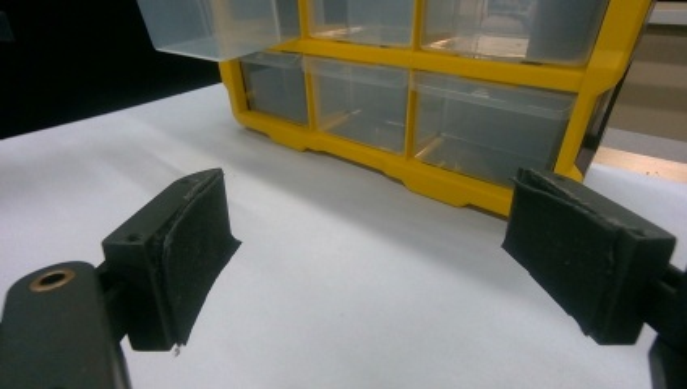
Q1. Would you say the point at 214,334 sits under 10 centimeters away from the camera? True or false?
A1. false

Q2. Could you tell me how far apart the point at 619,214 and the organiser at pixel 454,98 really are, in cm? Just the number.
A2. 21.3

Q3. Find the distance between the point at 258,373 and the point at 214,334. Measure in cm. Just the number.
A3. 3.9

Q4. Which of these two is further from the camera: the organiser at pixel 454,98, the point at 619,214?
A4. organiser at pixel 454,98

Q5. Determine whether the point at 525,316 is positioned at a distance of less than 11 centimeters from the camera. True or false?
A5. false

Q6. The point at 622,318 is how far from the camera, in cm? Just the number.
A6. 6.7

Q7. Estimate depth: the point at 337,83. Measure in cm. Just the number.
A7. 34.7

